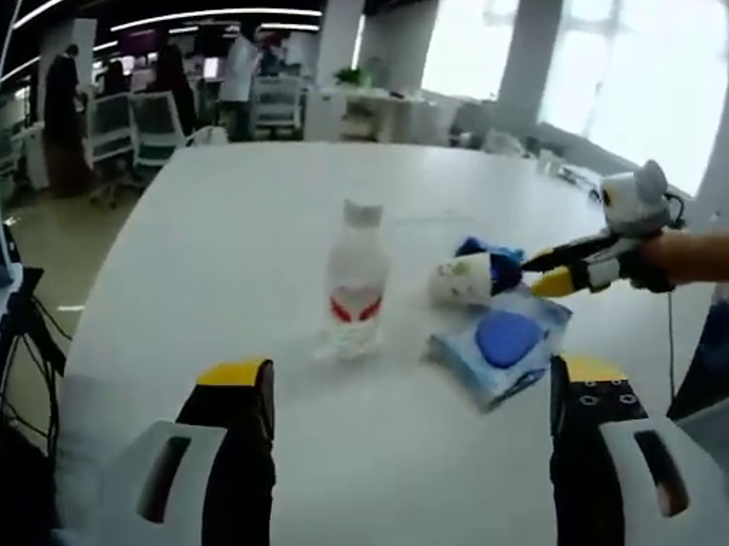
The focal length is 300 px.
(1) If a lamp at the camera lit two equally pale objects, which would get less light, the paper cup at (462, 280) or the bottle at (358, 263)?
Solution: The paper cup
(2) If the camera faces along -z, as in OpenGL, which would have the smaller z coordinate, the paper cup or the bottle at (358, 263)?
Solution: The paper cup
